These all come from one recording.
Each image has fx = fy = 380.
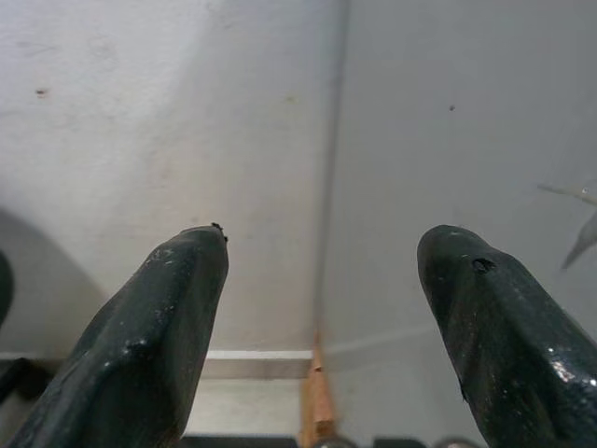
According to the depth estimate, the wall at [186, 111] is fifty-five centimetres from the camera.
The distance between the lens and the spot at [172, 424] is seven centimetres.
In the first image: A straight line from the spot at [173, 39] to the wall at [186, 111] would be ten centimetres long.
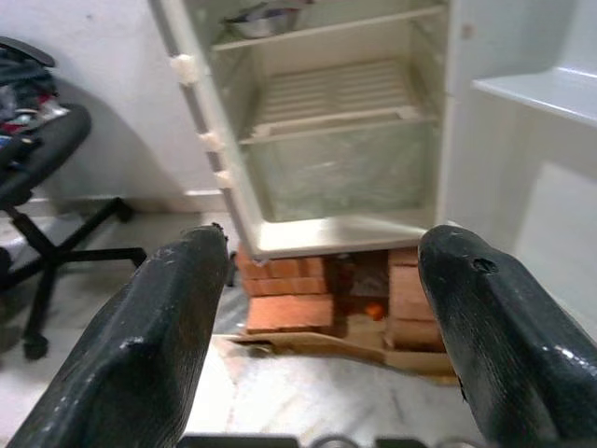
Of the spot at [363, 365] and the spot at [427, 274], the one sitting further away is the spot at [363, 365].
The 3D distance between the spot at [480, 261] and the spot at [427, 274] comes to two centimetres.
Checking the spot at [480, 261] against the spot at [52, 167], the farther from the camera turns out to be the spot at [52, 167].
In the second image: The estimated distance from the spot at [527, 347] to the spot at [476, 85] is forty-five centimetres.
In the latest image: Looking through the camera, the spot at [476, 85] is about forty-four centimetres away.
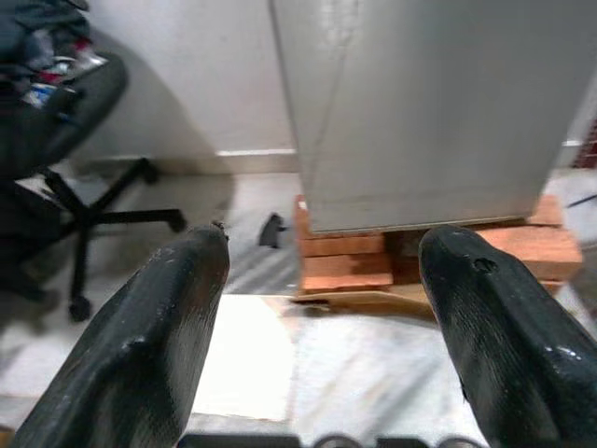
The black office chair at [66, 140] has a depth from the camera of eighty-one centimetres.
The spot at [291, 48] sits fifty-three centimetres from the camera.
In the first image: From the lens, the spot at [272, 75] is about fifty-two centimetres away.
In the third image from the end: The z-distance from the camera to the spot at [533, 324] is six centimetres.
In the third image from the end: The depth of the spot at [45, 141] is fifty-seven centimetres.
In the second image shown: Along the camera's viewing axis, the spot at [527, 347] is six centimetres out.
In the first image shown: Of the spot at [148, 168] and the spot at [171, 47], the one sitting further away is the spot at [148, 168].
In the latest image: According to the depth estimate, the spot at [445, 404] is seventy-five centimetres from the camera.
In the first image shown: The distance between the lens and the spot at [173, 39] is fifty centimetres.
